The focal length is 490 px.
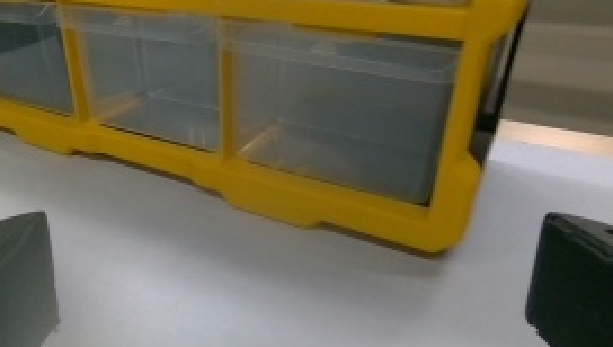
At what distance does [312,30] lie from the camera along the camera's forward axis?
0.758 ft

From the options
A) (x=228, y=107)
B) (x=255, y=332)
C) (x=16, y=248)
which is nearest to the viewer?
(x=16, y=248)

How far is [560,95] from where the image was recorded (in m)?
1.369

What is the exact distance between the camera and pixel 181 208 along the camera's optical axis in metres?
0.283

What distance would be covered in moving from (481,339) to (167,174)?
0.679ft

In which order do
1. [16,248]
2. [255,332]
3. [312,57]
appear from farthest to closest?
[312,57] > [255,332] > [16,248]

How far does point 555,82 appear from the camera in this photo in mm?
1361

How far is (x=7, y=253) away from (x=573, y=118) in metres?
1.506

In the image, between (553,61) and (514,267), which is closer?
(514,267)

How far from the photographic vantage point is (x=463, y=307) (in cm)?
22.4

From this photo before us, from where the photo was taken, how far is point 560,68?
4.409 ft

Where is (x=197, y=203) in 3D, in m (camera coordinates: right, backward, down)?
(-0.066, -0.287, 0.018)

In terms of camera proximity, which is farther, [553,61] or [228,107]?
[553,61]

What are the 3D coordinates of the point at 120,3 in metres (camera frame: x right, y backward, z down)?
(-0.106, -0.271, -0.097)

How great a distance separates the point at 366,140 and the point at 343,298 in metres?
0.080

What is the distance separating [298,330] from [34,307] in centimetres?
14.0

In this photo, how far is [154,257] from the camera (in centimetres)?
24.0

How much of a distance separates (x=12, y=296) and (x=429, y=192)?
0.669 feet

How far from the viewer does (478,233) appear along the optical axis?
27.6 cm

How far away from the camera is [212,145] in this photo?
0.292 meters

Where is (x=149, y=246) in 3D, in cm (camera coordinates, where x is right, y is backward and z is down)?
(-8.2, -24.7, 3.8)

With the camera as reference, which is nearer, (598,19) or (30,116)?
(30,116)

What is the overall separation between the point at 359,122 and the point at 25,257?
0.193m
